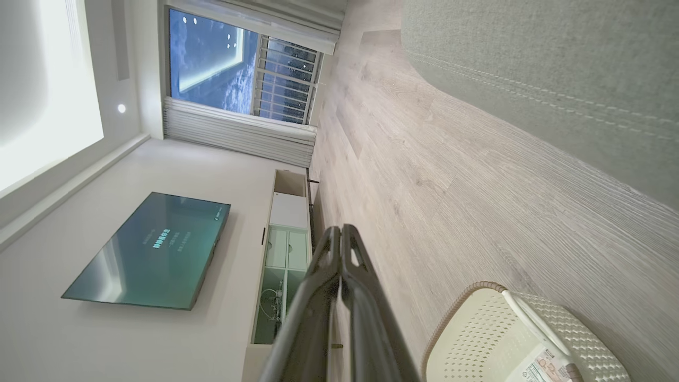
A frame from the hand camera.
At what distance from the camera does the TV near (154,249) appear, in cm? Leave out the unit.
183
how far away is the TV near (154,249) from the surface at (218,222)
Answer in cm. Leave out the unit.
54
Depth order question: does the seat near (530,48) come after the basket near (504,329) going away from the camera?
No
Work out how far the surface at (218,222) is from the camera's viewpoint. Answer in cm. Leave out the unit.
229
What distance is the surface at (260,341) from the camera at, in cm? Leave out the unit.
144
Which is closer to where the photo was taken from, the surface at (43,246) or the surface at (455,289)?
surface at (455,289)
